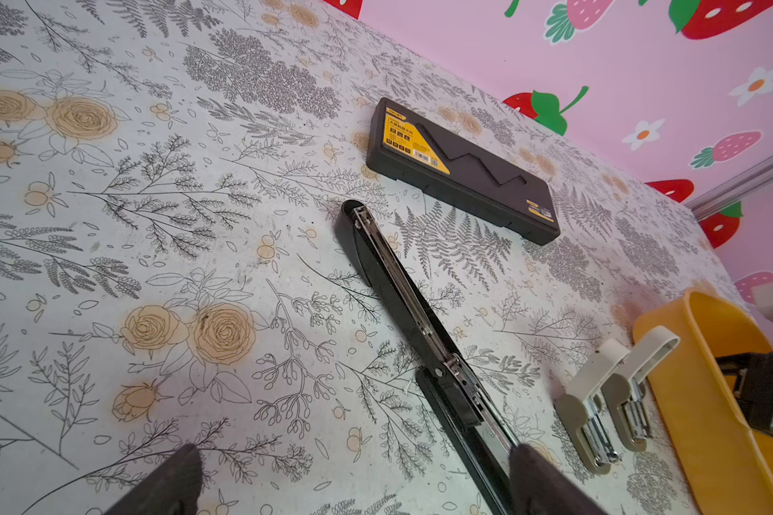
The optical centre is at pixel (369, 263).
Give me the position of the yellow label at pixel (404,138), taking the gripper's closed fingertip point as the reference, in centimetres along the camera axes (x right, y down, z forward). -> (4.9, -19.0, 24.0)
